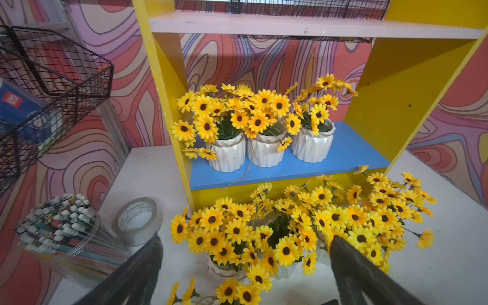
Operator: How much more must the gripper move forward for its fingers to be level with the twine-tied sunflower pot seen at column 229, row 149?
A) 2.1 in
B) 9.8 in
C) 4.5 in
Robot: B
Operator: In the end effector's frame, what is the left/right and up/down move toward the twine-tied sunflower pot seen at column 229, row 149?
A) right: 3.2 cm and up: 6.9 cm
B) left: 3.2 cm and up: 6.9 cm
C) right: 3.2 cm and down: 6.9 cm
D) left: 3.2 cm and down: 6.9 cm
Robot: D
